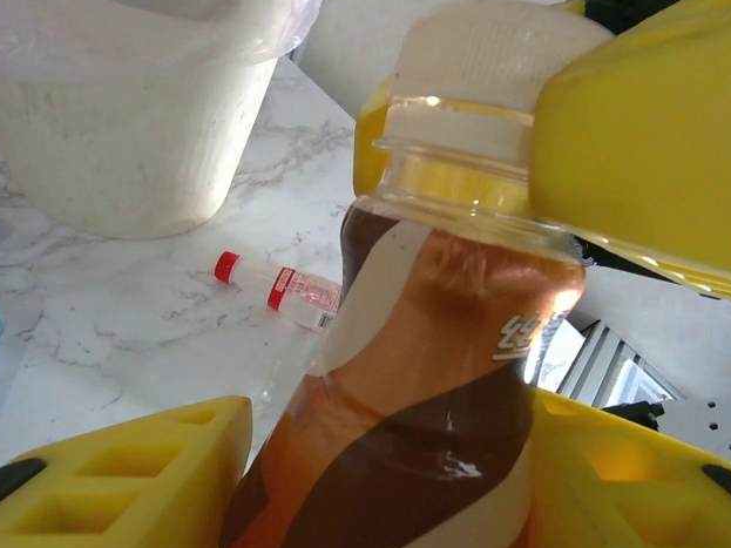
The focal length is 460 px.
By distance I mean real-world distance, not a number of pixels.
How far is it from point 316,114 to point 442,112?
71.1 centimetres

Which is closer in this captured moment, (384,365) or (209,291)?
(384,365)

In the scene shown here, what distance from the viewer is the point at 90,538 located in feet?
0.166

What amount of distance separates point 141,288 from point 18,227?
0.406 ft

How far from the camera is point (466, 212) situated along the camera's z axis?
0.065m

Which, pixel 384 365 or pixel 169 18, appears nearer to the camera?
pixel 384 365

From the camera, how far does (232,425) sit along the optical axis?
0.076 metres

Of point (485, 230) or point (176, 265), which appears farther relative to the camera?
point (176, 265)

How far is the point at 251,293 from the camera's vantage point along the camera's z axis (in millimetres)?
471

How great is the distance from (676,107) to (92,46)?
0.334 meters

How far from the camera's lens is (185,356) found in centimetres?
41.4

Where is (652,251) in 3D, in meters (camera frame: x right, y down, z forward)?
(0.032, -0.002, 0.051)

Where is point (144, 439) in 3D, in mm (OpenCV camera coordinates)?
(-35, 26, 72)

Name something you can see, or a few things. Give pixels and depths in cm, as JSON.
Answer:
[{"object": "small red-capped bottle", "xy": [278, 285], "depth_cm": 45.2}, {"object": "copper-brown bottle", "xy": [437, 344], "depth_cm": 6.2}]

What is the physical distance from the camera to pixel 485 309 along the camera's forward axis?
0.199 feet

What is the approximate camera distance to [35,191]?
16.51 inches

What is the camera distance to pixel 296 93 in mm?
748
